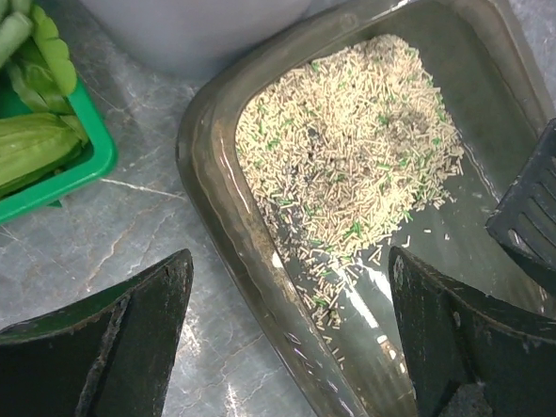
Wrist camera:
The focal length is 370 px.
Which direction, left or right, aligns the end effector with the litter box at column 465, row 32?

right

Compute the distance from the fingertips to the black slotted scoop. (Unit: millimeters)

around 121 mm

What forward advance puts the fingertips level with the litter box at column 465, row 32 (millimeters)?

around 227 mm

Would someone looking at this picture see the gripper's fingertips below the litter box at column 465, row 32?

yes

